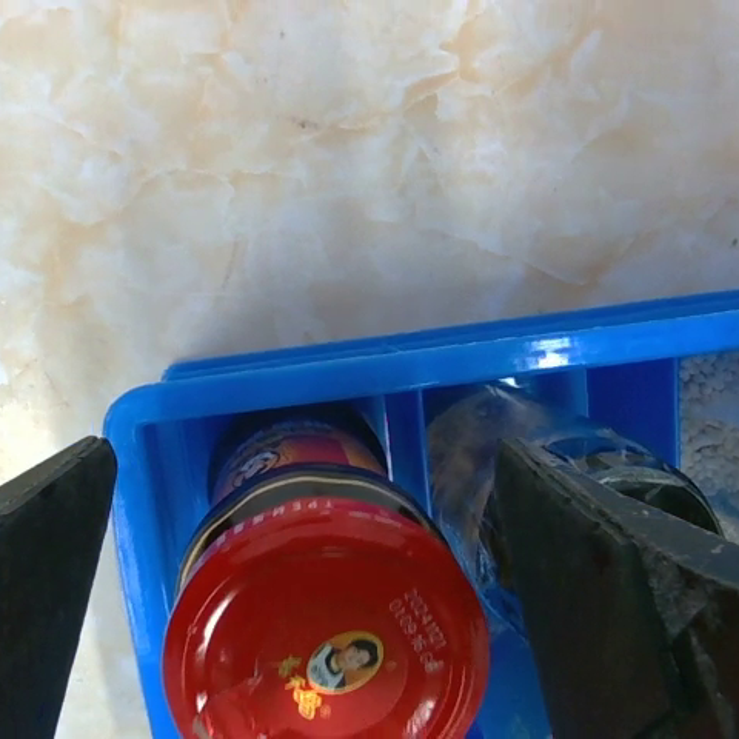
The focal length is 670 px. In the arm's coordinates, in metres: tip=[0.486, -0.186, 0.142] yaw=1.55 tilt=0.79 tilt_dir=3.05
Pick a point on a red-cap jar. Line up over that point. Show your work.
Red-cap jar: pixel (330, 642)
Going straight down, the gripper lands at: (301, 455)
Gap right in the image ≈ 0.005 m
Gap up in the image ≈ -0.032 m
Image right, in the arm's axes = (cos(yaw), sin(yaw)) = (cos(1.55), sin(1.55)) = (0.021, 1.000)
Image up, in the arm's axes = (-sin(yaw), cos(yaw)) = (-1.000, 0.021)
Move = gap right * image right + gap up * image up = 0.005 * (0.021, 1.000) + (-0.032) * (-1.000, 0.021) = (0.032, 0.004) m
Goal = tip + move = (0.486, -0.186) + (0.032, 0.004) = (0.518, -0.182) m
Distance to move = sqrt(0.032^2 + 0.004^2) = 0.032 m
Lined up before the move (within 0.02 m)? 0.032 >= 0.02, so no
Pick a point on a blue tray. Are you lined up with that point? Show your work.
Blue tray: pixel (601, 353)
Going straight down, the gripper lands at: (301, 455)
Gap right in the image ≈ 0.085 m
Gap up in the image ≈ 0.022 m
Image right, in the arm's axes = (cos(yaw), sin(yaw)) = (cos(1.55), sin(1.55)) = (0.021, 1.000)
Image up, in the arm's axes = (-sin(yaw), cos(yaw)) = (-1.000, 0.021)
Move = gap right * image right + gap up * image up = 0.085 * (0.021, 1.000) + 0.022 * (-1.000, 0.021) = (-0.020, 0.085) m
Goal = tip + move = (0.486, -0.186) + (-0.020, 0.085) = (0.466, -0.101) m
Distance to move = sqrt((-0.020)^2 + 0.085^2) = 0.087 m
Lined up (within 0.02 m)? 0.087 >= 0.02, so no
